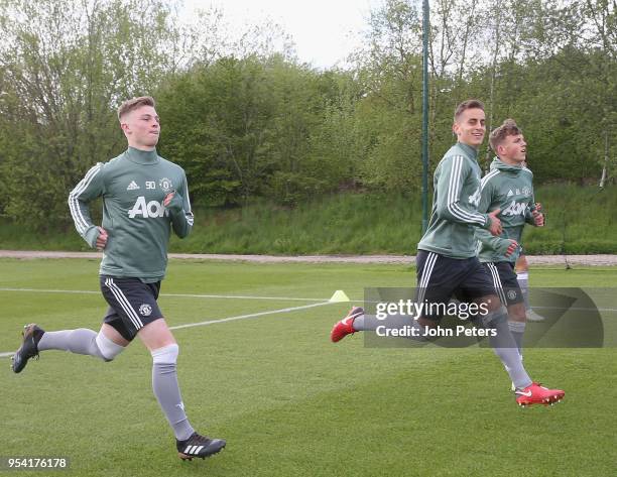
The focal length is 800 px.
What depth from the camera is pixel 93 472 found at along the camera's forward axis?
459cm

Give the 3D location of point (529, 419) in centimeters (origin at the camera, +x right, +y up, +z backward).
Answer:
(158, -129, -572)

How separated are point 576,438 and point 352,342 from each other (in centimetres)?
435

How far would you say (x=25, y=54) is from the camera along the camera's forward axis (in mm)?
37438

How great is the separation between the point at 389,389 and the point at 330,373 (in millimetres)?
866

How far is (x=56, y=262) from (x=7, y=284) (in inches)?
403

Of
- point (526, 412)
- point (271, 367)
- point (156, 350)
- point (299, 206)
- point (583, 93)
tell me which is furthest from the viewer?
point (299, 206)

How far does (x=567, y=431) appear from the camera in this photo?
5355 millimetres

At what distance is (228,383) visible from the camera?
23.2 ft

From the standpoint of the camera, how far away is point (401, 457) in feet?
15.7

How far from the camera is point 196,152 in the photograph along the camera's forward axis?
37500 mm

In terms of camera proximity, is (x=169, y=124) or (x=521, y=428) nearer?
(x=521, y=428)

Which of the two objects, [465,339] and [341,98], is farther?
[341,98]

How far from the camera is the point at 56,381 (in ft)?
23.8

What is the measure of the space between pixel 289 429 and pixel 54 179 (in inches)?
1340

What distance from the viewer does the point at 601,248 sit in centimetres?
2780

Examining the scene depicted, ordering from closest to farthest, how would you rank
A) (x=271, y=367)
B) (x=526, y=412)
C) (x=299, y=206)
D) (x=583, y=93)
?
(x=526, y=412), (x=271, y=367), (x=583, y=93), (x=299, y=206)

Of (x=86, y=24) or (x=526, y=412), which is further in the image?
(x=86, y=24)

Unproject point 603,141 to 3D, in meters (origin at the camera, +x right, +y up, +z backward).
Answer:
(11.04, 3.62, -29.95)

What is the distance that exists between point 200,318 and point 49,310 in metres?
2.80

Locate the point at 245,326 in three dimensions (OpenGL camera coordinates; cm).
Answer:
(-85, -118, -1078)

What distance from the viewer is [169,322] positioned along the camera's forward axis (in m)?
11.4

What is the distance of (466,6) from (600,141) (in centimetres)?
807
